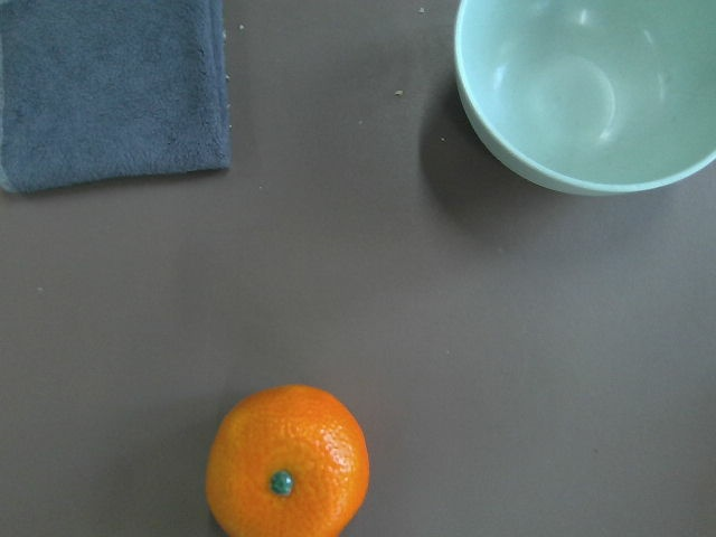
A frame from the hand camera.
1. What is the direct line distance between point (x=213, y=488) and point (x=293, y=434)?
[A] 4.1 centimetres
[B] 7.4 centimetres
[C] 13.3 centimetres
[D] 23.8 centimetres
A
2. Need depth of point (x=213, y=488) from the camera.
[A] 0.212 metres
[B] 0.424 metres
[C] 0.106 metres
A
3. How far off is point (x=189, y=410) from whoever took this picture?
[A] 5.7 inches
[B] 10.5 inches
B
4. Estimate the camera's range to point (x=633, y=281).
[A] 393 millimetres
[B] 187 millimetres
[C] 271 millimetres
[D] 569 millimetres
C
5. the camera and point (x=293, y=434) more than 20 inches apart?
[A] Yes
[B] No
B
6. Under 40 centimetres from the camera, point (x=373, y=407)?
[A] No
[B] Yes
B
